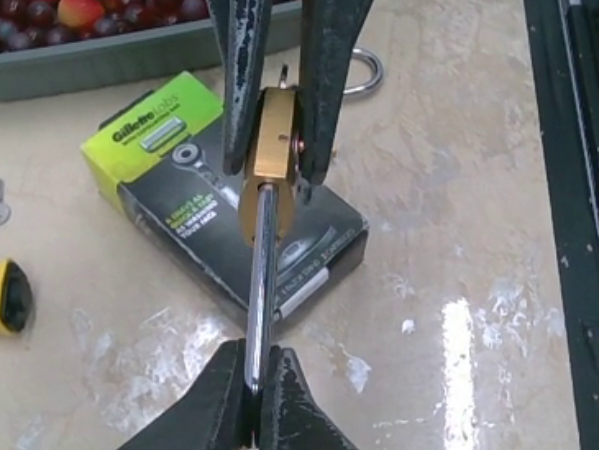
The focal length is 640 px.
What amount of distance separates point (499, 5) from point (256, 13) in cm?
51.2

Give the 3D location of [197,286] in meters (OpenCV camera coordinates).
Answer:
(-0.071, 0.043, 0.442)

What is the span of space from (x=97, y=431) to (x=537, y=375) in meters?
0.285

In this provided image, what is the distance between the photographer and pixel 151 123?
448mm

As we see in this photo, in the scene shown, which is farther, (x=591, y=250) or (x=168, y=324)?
(x=591, y=250)

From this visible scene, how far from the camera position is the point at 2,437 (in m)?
0.389

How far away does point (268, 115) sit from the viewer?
5.73 inches

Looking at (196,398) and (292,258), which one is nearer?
(196,398)

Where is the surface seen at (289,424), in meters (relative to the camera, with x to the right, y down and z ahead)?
(-0.002, 0.030, 0.096)

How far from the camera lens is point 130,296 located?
1.439ft

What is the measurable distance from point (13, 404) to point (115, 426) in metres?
0.068

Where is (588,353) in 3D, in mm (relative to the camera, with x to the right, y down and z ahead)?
(194, 87, 425)

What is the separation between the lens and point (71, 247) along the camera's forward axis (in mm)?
457

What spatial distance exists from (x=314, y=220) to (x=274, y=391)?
0.986ft

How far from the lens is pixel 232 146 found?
0.483 feet

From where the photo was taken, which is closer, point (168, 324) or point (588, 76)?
point (168, 324)

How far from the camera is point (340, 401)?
0.404 meters

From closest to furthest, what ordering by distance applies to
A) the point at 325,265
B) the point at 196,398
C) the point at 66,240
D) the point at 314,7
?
the point at 196,398 → the point at 314,7 → the point at 325,265 → the point at 66,240

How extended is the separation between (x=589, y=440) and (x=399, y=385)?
124 millimetres

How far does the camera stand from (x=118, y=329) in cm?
42.7

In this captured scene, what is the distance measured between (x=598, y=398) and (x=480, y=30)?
1.074 feet

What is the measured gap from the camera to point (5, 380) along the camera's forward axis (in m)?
0.407

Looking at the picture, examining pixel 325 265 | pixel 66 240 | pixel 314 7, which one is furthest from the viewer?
pixel 66 240
